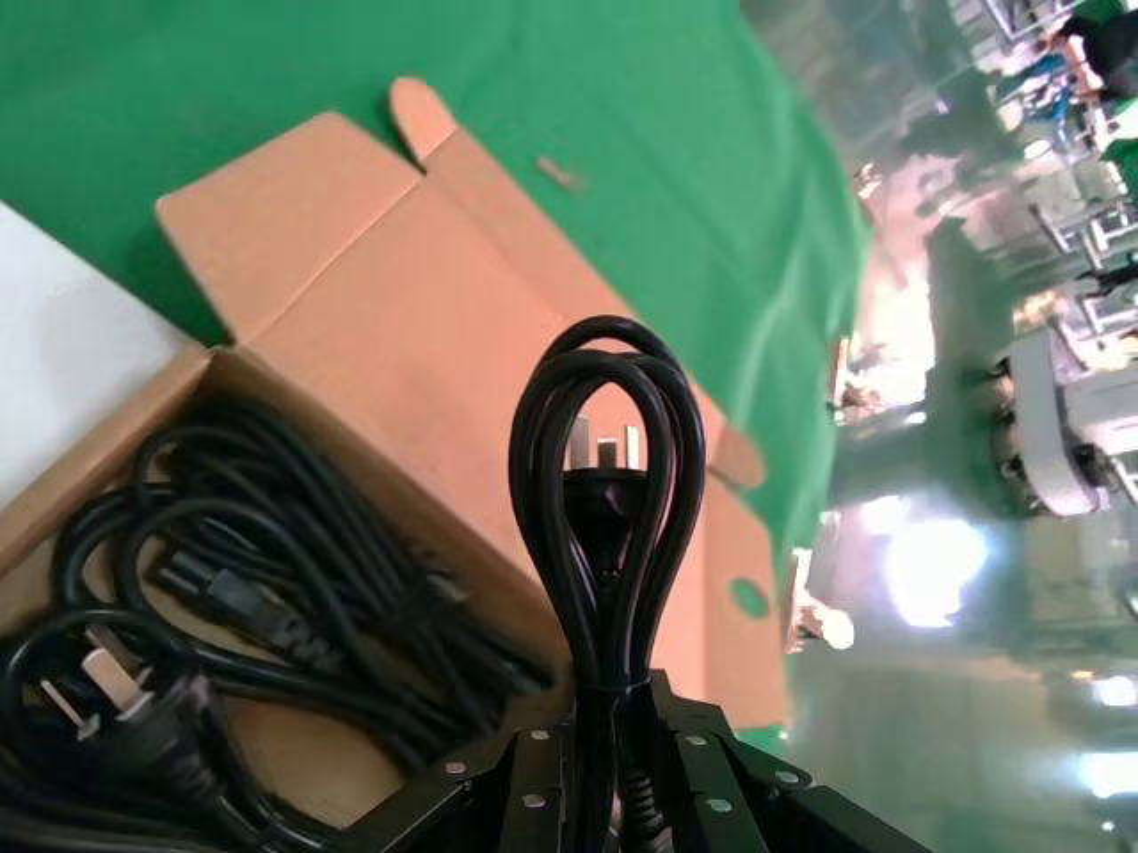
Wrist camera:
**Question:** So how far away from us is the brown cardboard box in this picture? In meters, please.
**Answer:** Approximately 0.274 meters

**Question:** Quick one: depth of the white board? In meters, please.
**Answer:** Approximately 0.225 meters

